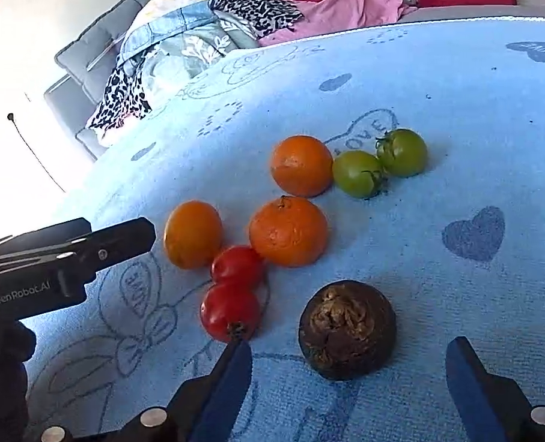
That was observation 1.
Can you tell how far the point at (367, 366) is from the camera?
Along the camera's viewing axis, the point at (367, 366) is 12.5 centimetres out.
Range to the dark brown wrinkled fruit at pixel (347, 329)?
From where the picture was taken, the dark brown wrinkled fruit at pixel (347, 329) is about 12.9 centimetres away.
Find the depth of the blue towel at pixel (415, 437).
The distance from the camera to the blue towel at pixel (415, 437) comes out to 10.6 centimetres.
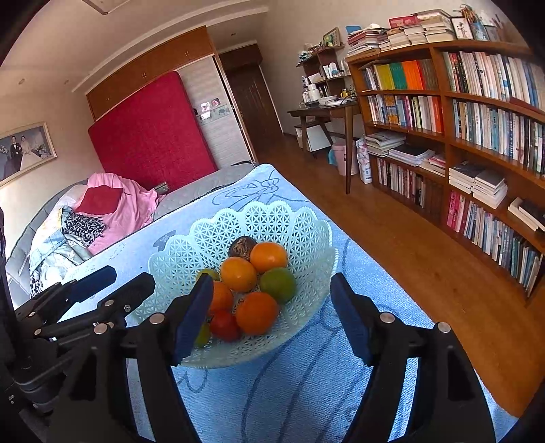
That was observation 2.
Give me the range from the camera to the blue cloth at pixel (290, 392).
From where the picture was taken, the blue cloth at pixel (290, 392) is about 11.9 centimetres away.
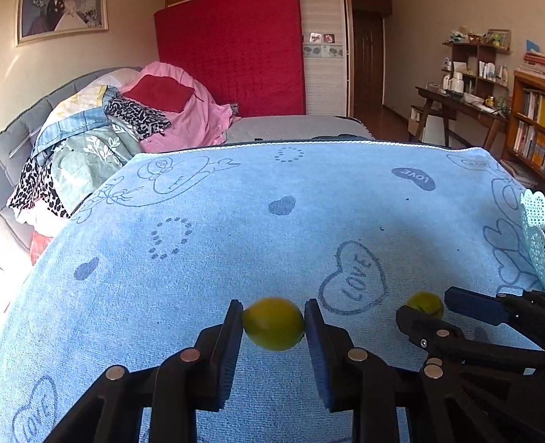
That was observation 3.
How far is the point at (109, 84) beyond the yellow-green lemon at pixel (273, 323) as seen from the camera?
The depth of the point at (109, 84) exceeds that of the yellow-green lemon at pixel (273, 323) by 125.0 centimetres.
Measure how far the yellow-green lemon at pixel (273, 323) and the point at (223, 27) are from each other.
The 3D distance between the yellow-green lemon at pixel (273, 323) and the point at (223, 27) comes to 324.3 centimetres.
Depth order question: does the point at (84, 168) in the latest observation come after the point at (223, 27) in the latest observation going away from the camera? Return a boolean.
False
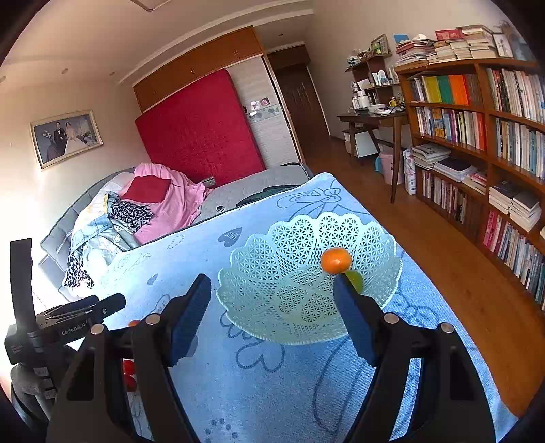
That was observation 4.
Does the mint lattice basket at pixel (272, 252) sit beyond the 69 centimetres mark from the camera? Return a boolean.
False
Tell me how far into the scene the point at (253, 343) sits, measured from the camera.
The estimated depth of the point at (253, 343) from the camera is 22.2 centimetres.
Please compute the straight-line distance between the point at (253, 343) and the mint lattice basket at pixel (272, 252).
The segment joining the point at (253, 343) and the mint lattice basket at pixel (272, 252) has a length of 14.0 centimetres.
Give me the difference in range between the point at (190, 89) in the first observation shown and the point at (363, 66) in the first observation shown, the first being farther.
Measured from the camera, the point at (190, 89) in the first observation shown sits behind the point at (363, 66) in the first observation shown by 18.3 centimetres.
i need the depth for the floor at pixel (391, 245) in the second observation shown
The camera depth at the floor at pixel (391, 245) in the second observation shown is 107.9 centimetres.
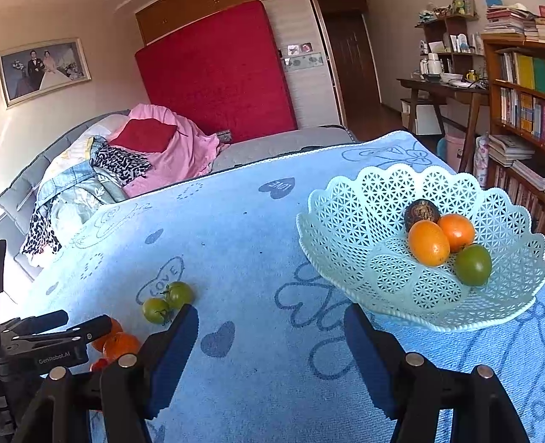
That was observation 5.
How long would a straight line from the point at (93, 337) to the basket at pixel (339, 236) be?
The vector from the point at (93, 337) to the basket at pixel (339, 236) has a length of 24.3 centimetres.
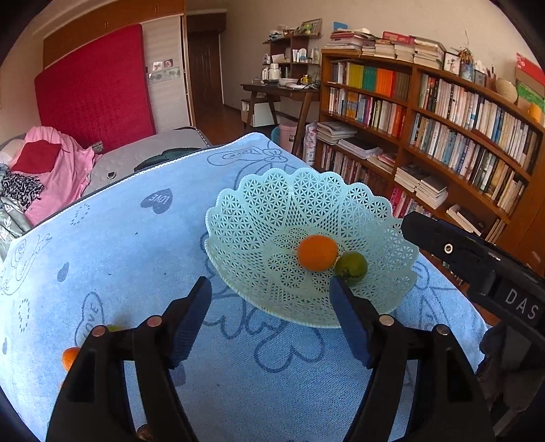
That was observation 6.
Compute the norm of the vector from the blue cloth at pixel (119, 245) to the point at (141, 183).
A straight line from the blue cloth at pixel (119, 245) to the point at (141, 183) would be 18.2 centimetres long.
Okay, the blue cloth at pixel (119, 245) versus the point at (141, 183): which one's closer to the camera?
The blue cloth at pixel (119, 245) and the point at (141, 183) differ in depth, and the closer of them is the blue cloth at pixel (119, 245).
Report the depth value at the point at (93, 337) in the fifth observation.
The camera depth at the point at (93, 337) in the fifth observation is 17.0 centimetres.
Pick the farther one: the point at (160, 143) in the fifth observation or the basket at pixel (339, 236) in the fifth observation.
Of the point at (160, 143) in the fifth observation and the basket at pixel (339, 236) in the fifth observation, the more distant from the viewpoint is the point at (160, 143) in the fifth observation.
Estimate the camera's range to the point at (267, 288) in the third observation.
The point at (267, 288) in the third observation appears at a camera distance of 19.8 centimetres.
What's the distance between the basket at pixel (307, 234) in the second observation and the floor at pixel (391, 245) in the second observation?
The segment joining the basket at pixel (307, 234) in the second observation and the floor at pixel (391, 245) in the second observation has a length of 109.5 centimetres.
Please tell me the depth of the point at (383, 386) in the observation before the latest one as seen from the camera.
The point at (383, 386) in the observation before the latest one sits 6.4 centimetres from the camera.
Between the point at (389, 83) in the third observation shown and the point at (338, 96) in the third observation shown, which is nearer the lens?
For the point at (338, 96) in the third observation shown versus the point at (389, 83) in the third observation shown, closer to the camera is the point at (338, 96) in the third observation shown.
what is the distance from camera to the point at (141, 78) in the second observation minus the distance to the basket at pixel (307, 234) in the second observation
The range offset of the point at (141, 78) in the second observation beyond the basket at pixel (307, 234) in the second observation is 203.8 centimetres.
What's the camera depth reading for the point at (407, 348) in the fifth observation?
The distance between the lens and the point at (407, 348) in the fifth observation is 14.6 centimetres.
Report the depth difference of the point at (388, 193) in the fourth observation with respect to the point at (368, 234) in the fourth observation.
Seen from the camera, the point at (388, 193) in the fourth observation lies further off than the point at (368, 234) in the fourth observation by about 150.7 centimetres.
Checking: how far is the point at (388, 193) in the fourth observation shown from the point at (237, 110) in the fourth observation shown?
The distance separating the point at (388, 193) in the fourth observation shown and the point at (237, 110) in the fourth observation shown is roughly 227.6 centimetres.
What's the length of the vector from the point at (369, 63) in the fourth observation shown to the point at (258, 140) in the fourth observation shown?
The 3D distance between the point at (369, 63) in the fourth observation shown and the point at (258, 140) in the fourth observation shown comes to 209.8 centimetres.
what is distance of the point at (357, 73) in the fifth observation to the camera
The picture puts the point at (357, 73) in the fifth observation at a depth of 445.8 centimetres.
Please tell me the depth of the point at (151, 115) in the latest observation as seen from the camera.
The range from the camera to the point at (151, 115) in the latest observation is 229.2 centimetres.
